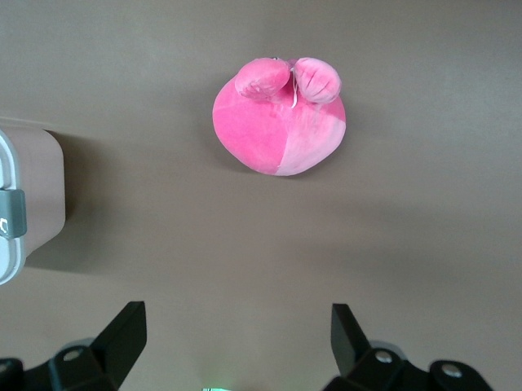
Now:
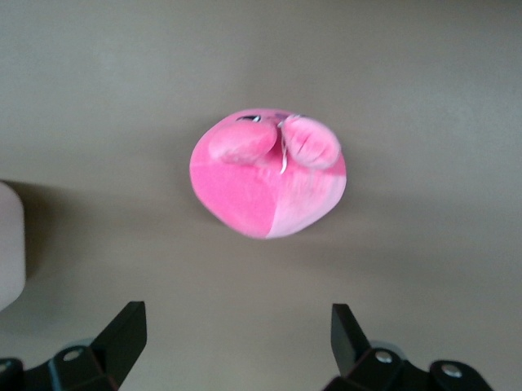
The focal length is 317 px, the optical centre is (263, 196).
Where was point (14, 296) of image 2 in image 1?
[55, 231]
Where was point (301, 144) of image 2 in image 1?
[309, 78]
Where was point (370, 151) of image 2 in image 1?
[368, 107]
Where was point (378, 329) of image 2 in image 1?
[373, 268]
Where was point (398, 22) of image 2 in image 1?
out of view
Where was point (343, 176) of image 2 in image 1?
[343, 121]
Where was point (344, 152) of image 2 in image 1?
[345, 107]
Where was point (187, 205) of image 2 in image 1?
[206, 154]
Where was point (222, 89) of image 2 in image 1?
[239, 49]
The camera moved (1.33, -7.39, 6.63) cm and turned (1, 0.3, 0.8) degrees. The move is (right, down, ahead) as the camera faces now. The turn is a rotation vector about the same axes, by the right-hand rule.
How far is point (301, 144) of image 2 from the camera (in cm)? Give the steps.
Same point in image 1: (309, 78)
Lens distortion: small
Corrected for the turn = (309, 78) rotated by (-1, -0.3, -0.8) degrees = (305, 84)
Disparity in y = 84 − 144 = -60 px
Pixels from centre = 84 − 196 = -112 px
Depth = (focal length × move down − pixels from centre × move ahead) / disparity = (317 × (-7.39) − (-112) × 6.63) / (-60) = (-2342.63 − (-742.56)) / (-60) = -1600.07 / (-60) = 26.7 cm
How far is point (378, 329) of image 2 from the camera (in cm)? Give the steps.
Same point in image 1: (373, 268)
Lens distortion: small
Corrected for the turn = (373, 268) rotated by (-1, -0.3, -0.8) degrees = (373, 272)
Disparity in y = 272 − 329 = -57 px
Pixels from centre = 272 − 196 = 76 px
Depth = (focal length × move down − pixels from centre × move ahead) / disparity = (317 × (-7.39) − 76 × 6.63) / (-57) = (-2342.63 − 503.88) / (-57) = -2846.51 / (-57) = 49.9 cm
